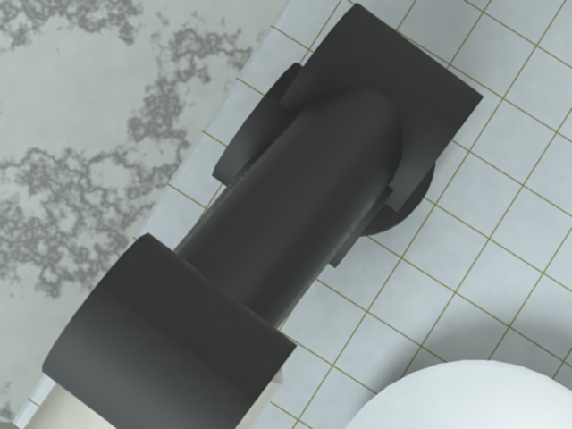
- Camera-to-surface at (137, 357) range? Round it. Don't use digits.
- Fifty-three centimetres
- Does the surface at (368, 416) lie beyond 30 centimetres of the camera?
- Yes
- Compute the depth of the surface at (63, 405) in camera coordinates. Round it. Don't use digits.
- Sixty-six centimetres
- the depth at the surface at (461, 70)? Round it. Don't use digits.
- Eighty-six centimetres
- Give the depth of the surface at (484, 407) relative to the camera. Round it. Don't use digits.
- Eighty-three centimetres
